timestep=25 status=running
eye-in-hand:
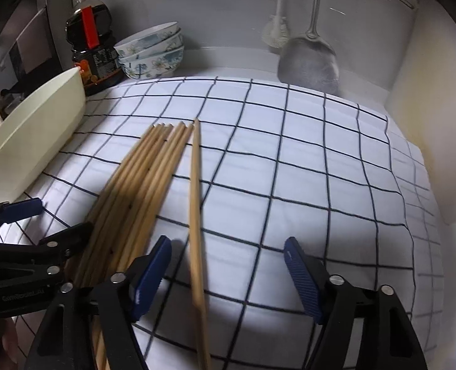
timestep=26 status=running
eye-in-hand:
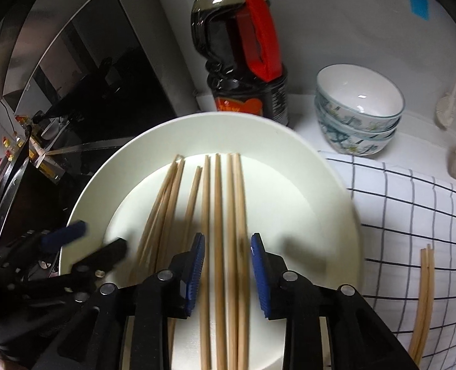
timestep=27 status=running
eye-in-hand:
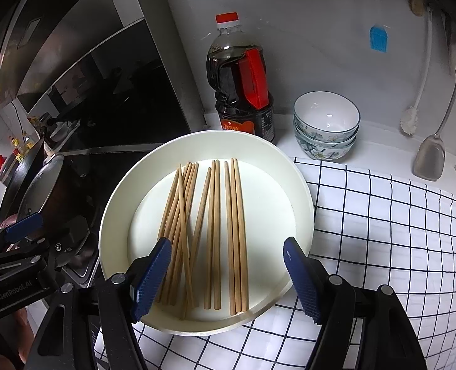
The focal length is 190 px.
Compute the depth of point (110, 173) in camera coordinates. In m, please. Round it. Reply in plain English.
The camera is separated from point (110, 173) by 0.44 meters.
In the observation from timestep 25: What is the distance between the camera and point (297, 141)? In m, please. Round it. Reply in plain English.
The depth of point (297, 141) is 0.18 meters.
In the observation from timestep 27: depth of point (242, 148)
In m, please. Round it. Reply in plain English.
The image puts point (242, 148) at a depth of 0.30 meters.
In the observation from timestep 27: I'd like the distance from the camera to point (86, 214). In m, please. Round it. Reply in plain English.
Point (86, 214) has a depth from the camera of 0.30 meters.
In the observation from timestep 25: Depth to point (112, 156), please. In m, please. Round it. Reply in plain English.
Along the camera's viewing axis, point (112, 156) is 0.17 meters out.
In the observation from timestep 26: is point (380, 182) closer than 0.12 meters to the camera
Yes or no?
no
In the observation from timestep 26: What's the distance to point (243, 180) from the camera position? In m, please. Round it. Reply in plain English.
Point (243, 180) has a depth from the camera of 0.21 meters.
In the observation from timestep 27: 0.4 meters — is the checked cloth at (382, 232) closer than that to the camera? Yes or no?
yes
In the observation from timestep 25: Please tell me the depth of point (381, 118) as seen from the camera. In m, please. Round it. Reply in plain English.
Point (381, 118) is at a depth of 0.18 meters.
